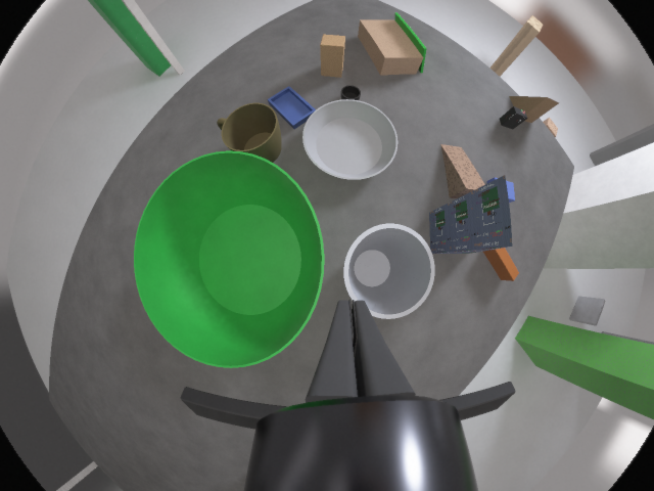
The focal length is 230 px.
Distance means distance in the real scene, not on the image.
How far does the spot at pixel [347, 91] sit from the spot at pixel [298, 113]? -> 94 millimetres
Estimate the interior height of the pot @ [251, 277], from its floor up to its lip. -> 110 millimetres
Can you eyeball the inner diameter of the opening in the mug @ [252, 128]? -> 74 millimetres
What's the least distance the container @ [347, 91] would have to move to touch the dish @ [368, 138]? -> 13 millimetres
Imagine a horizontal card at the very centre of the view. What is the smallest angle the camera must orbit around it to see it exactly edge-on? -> 86°
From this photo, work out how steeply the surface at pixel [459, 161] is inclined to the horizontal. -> 29°
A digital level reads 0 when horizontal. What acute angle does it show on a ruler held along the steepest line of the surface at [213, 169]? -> 84°
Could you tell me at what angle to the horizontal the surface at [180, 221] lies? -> 72°
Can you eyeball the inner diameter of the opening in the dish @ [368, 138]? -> 132 millimetres
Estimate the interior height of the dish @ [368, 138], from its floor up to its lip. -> 27 millimetres
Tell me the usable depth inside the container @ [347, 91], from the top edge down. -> 17 millimetres
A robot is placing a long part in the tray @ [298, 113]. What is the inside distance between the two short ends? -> 67 millimetres
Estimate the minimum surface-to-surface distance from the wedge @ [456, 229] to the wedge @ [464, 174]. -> 26 millimetres
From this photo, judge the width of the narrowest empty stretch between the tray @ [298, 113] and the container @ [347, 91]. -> 50 millimetres
